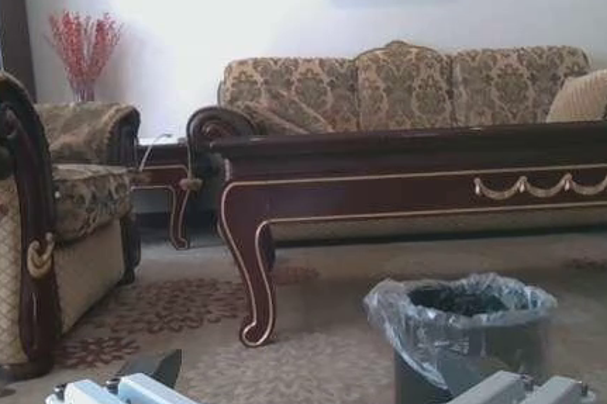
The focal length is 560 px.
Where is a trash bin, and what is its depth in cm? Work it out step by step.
Pixel: (457, 331)
Opposite edges: (391, 343), (547, 333)
Size in the image = √((547 - 391)² + (343 - 333)²) = 156 px
Actual size ≈ 20.2 cm
Depth = focal length × actual size / size in the image = 560 × 20.2 / 156 = 72.5 cm
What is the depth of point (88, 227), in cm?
146.1
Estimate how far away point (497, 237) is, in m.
2.61
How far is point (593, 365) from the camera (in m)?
1.16
